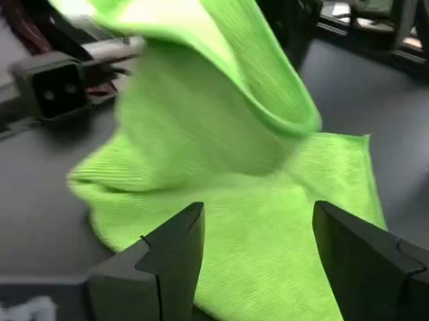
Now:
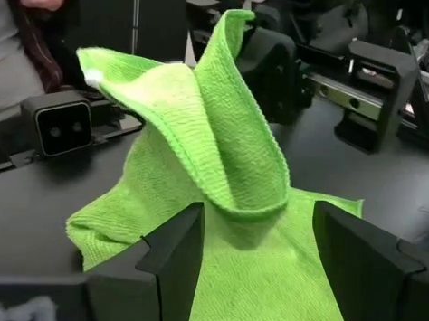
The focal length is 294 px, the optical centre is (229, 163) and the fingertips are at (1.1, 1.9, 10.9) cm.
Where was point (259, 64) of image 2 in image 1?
out of view
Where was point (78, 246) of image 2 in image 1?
[84, 201]
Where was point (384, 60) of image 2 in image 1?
out of view
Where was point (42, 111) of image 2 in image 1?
[35, 73]
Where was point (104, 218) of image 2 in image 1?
[106, 170]
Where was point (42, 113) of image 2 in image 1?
[35, 75]
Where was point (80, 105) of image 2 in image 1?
[70, 65]
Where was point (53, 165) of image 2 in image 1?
[53, 130]
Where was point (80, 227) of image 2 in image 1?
[82, 181]
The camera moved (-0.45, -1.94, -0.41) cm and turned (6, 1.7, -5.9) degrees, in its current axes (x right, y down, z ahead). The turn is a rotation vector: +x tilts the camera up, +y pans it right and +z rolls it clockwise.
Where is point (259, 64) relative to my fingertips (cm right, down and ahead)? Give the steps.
In image 1: out of view, so can't triangulate
Depth ≈ 16.4 cm
Right of the camera = (x - centre x) · depth / focal length = (259 - 229) · 16.4 / 294 = 1.7 cm
Down from the camera = (y - centre y) · depth / focal length = (64 - 163) · 16.4 / 294 = -5.5 cm
Offset = (right, down, depth) - fingertips = (1.7, -5.5, 16.4) - (1.1, 1.9, 10.9) = (0.6, -7.4, 5.5) cm
Is that point where the fingertips would close? no
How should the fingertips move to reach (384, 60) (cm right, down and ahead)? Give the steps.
In image 1: out of view, so can't triangulate
Depth ≈ 14.0 cm
Right of the camera = (x - centre x) · depth / focal length = (384 - 229) · 14.0 / 294 = 7.4 cm
Down from the camera = (y - centre y) · depth / focal length = (60 - 163) · 14.0 / 294 = -4.9 cm
Offset = (right, down, depth) - fingertips = (7.4, -4.9, 14.0) - (1.1, 1.9, 10.9) = (6.3, -6.8, 3.1) cm
Is that point where the fingertips would close? no
